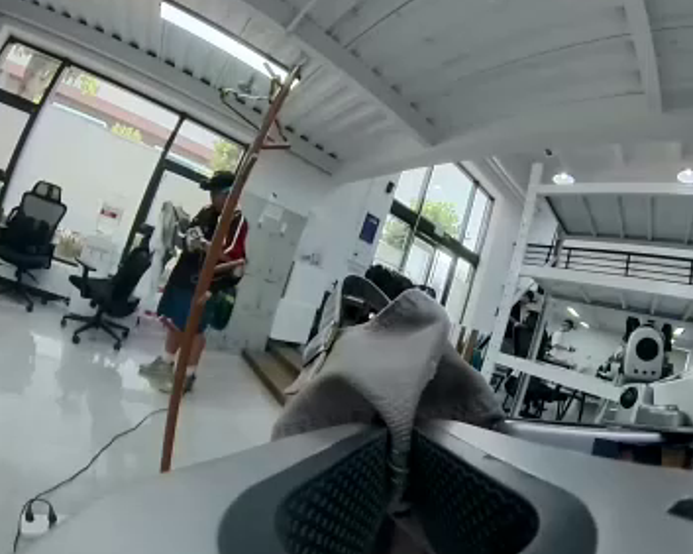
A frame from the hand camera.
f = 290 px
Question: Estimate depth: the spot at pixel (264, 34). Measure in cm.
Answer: Approximately 212.9 centimeters.

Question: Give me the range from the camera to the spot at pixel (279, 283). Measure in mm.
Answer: It's roughly 3702 millimeters from the lens.

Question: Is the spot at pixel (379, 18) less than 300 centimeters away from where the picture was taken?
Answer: Yes

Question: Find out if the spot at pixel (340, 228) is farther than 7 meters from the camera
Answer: No

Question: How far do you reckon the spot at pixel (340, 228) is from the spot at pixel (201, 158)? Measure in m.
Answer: They're about 2.225 meters apart.

